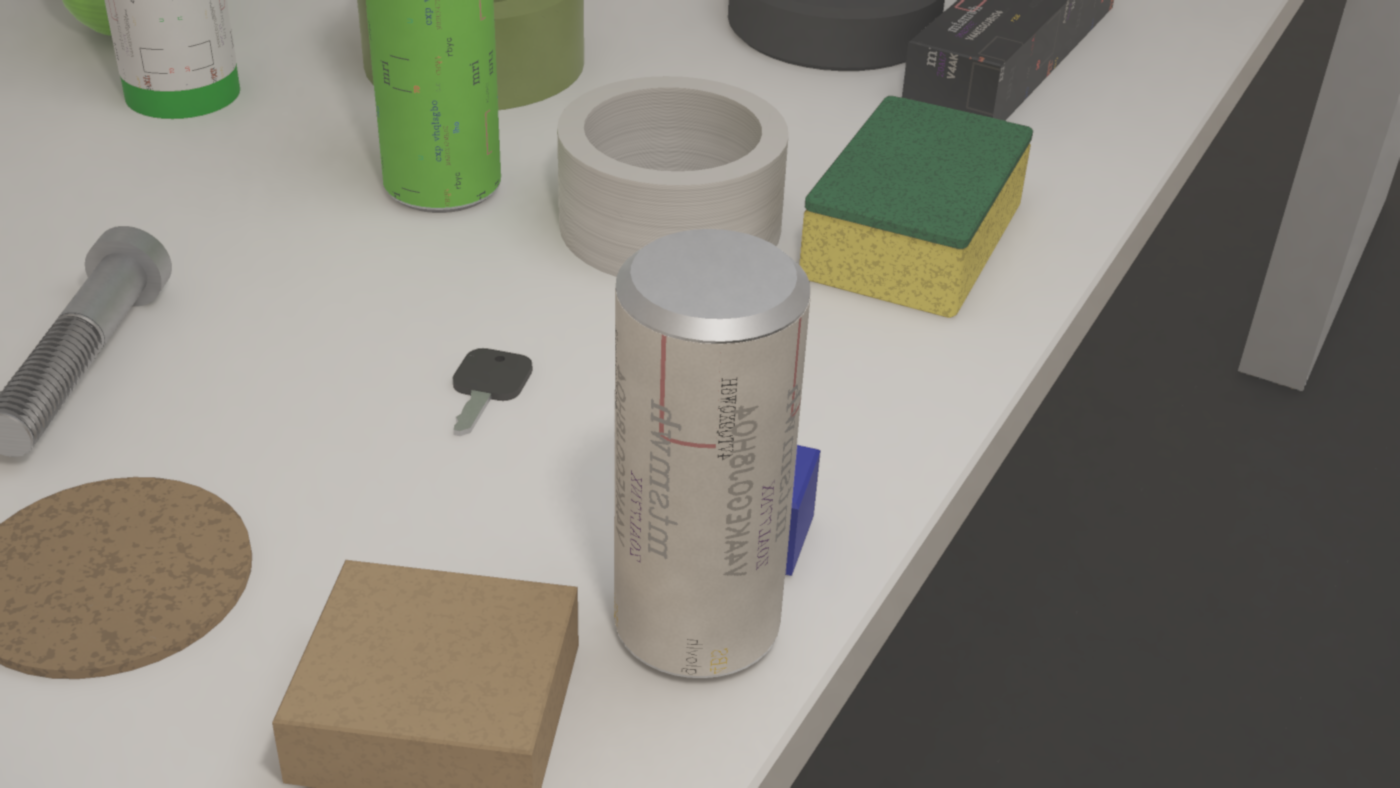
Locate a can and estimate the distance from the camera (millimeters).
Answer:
(705, 447), 435 millimeters

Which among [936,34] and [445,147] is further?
[936,34]

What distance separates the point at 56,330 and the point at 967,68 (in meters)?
0.43

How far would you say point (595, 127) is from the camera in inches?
27.55

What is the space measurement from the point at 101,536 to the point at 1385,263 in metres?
2.35

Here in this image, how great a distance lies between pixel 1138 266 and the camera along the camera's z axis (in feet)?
8.08

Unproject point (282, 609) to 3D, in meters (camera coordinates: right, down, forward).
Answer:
(-0.134, 0.069, 0.512)

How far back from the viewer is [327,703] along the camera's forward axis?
0.45 metres

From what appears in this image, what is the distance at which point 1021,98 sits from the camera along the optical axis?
811 millimetres

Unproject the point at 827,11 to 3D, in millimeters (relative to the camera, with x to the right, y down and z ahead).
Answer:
(65, -196, 819)

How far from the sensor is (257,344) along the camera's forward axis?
0.63 m

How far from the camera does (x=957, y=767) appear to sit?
5.459 ft

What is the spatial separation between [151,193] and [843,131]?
0.33m

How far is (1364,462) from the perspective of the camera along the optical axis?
6.873 ft

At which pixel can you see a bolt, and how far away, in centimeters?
(81, 332), 59.2 centimeters

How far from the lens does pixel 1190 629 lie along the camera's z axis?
6.029 feet

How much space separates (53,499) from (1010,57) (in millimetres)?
476

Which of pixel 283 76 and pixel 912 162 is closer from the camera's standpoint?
pixel 912 162

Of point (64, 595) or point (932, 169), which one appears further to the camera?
point (932, 169)
